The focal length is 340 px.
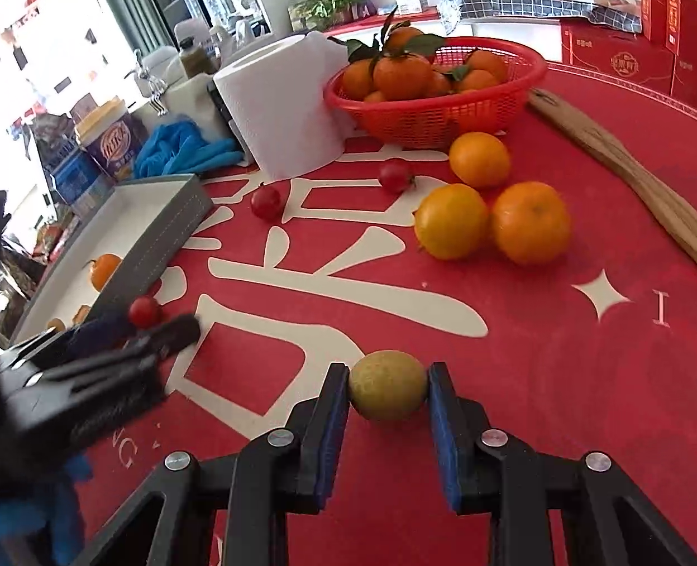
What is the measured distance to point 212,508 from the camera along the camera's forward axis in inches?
2.59

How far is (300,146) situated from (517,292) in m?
0.185

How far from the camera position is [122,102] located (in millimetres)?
320

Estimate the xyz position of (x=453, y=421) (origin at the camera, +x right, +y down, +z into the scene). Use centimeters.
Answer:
(2.7, 3.6, 8.2)

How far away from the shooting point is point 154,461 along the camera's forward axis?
148 millimetres

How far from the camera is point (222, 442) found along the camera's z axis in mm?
144

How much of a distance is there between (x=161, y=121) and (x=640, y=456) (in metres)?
0.480

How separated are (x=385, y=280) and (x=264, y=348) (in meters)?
0.070

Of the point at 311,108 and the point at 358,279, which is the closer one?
the point at 358,279

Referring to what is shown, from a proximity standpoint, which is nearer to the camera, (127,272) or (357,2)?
(127,272)

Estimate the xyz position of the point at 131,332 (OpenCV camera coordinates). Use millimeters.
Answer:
(-155, 34, 208)

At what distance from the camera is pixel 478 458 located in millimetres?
70

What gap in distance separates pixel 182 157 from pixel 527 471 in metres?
0.354

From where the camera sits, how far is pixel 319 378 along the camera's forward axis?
0.149 m

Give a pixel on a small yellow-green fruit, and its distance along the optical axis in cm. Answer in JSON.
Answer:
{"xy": [387, 385], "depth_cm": 10.4}

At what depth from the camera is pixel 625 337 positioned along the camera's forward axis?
10.9 cm

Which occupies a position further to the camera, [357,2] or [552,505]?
[357,2]

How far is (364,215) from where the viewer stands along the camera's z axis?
20.6 cm
